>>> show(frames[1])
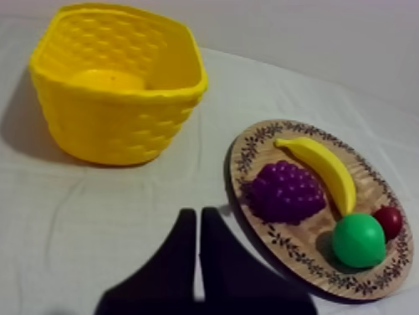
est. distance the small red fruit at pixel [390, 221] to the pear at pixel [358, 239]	103 mm
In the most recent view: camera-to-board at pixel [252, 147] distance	467 mm
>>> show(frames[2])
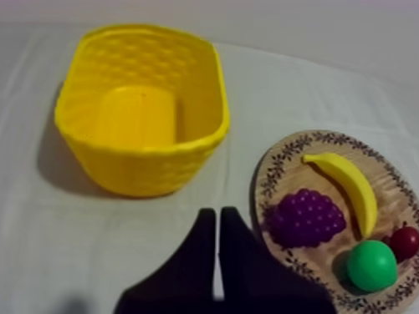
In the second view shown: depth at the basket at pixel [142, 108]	489 mm
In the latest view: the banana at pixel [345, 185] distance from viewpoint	466 mm
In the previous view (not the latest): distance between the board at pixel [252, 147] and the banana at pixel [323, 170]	116 mm
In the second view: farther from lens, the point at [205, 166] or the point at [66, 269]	The point at [205, 166]
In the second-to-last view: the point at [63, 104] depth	283 mm
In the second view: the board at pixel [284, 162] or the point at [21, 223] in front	The point at [21, 223]
